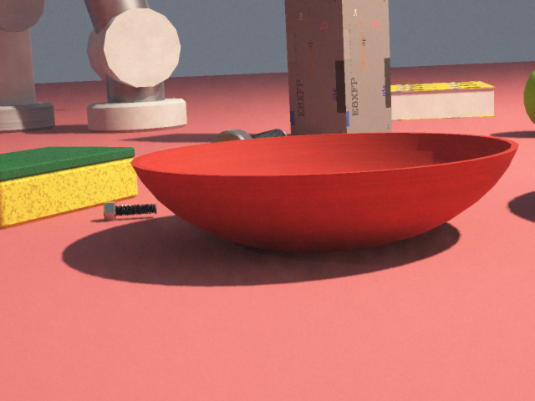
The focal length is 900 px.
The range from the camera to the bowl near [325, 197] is 31.7 centimetres.
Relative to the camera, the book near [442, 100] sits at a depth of 105.0 centimetres.
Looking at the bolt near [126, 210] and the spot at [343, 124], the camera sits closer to the bolt near [126, 210].
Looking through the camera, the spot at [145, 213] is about 46.5 centimetres away.
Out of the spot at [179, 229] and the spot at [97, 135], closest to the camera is the spot at [179, 229].
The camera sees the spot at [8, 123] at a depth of 118.7 centimetres.
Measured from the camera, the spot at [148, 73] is 108.6 centimetres away.
